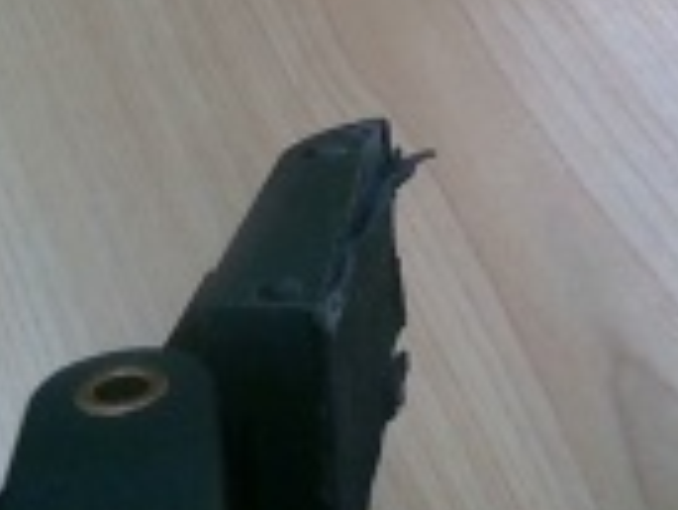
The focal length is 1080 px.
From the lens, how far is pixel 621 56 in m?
0.177

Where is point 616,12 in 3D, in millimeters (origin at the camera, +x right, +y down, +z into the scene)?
(48, -42, 180)

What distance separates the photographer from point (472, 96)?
0.182 m

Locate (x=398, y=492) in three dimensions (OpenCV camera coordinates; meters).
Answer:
(0.009, 0.035, 0.164)

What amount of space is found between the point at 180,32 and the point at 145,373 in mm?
141

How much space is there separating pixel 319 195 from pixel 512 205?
0.302ft

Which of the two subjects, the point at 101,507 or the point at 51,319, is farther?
the point at 51,319

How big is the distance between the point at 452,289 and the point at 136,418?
107 mm

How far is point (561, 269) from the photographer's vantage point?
6.60 inches

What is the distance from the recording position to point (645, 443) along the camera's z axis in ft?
0.510

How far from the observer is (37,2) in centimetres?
21.6

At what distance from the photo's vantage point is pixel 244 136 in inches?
7.57

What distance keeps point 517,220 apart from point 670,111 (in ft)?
0.103

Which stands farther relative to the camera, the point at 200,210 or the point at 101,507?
the point at 200,210

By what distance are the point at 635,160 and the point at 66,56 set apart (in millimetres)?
108

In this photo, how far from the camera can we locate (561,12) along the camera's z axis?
18.3 cm

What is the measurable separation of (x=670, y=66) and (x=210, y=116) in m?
0.081

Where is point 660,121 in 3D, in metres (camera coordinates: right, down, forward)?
(0.053, -0.022, 0.171)

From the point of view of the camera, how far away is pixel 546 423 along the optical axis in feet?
0.527

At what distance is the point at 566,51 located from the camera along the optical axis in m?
0.180
